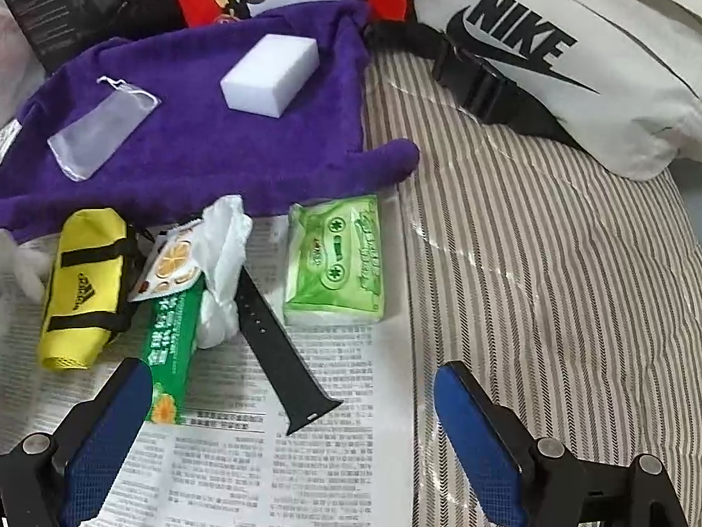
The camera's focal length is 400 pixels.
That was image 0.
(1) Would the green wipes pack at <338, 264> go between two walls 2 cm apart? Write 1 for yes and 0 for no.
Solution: 0
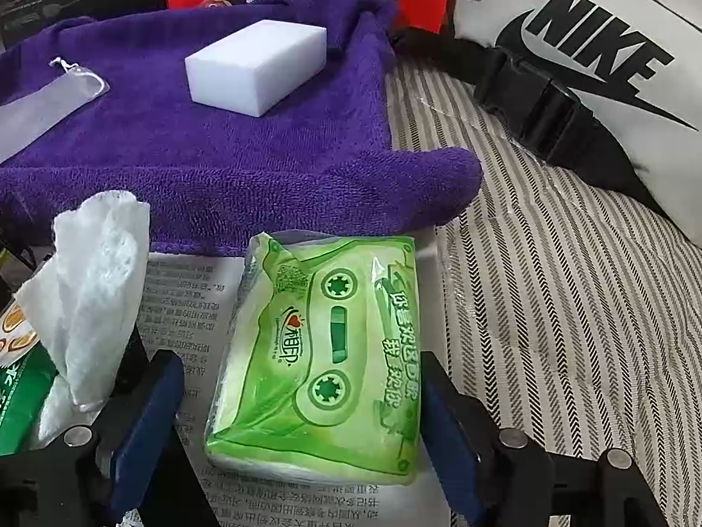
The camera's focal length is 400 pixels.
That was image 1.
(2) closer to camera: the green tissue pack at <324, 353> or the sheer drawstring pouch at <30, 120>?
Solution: The green tissue pack.
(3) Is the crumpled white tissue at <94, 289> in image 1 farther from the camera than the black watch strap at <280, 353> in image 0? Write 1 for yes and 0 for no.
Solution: 0
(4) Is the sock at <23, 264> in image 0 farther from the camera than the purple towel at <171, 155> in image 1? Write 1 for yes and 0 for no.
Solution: 1
